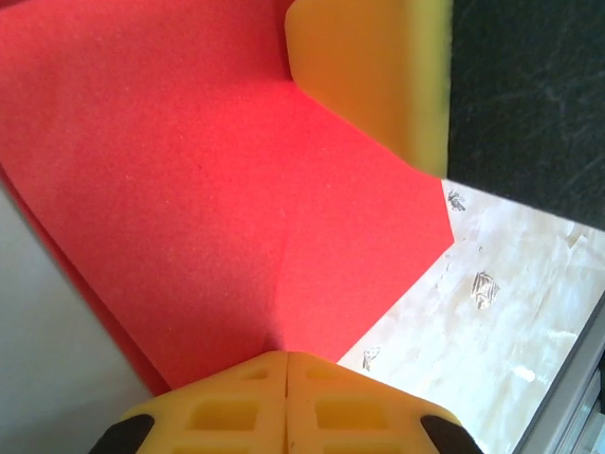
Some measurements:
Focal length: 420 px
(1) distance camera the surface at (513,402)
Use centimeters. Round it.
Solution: The depth is 20 cm.
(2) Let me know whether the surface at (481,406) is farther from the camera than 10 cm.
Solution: yes
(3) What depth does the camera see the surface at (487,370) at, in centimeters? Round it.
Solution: Close to 17 cm.
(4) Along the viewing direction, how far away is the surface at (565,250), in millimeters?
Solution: Estimated at 216 mm.
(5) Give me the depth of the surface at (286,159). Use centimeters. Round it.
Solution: It's about 9 cm away.
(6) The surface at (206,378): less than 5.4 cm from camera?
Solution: no
